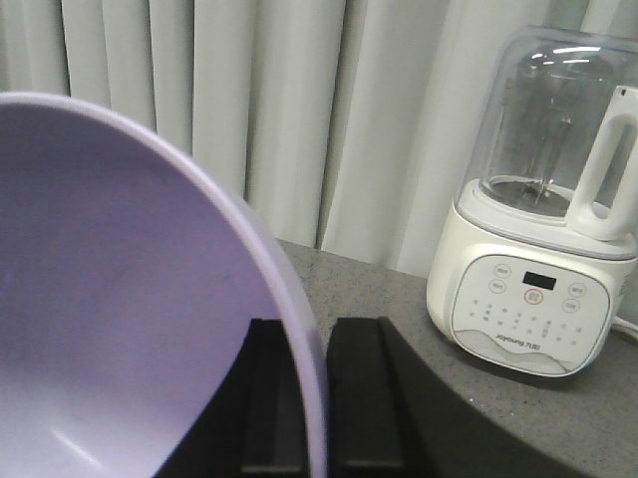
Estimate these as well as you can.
(1) Depth to the blender near (538, 228), please. Measure in cm.
Solution: 52.3 centimeters
(2) In this picture, how far from the camera is the lavender bowl near (129, 300)? Measure in cm.
Solution: 15.6 centimeters
(3) What is the depth value of point (444, 98)? Measure in cm.
Solution: 65.9 centimeters
(4) Which one is more in the foreground, point (115, 228) or point (269, 371)?
Solution: Point (269, 371)
(5) Out of point (263, 165) and point (268, 233), which is closer in?
Solution: Point (268, 233)
(6) Does point (207, 105) fall at a range of less than 100 centimeters from the camera?
Solution: Yes
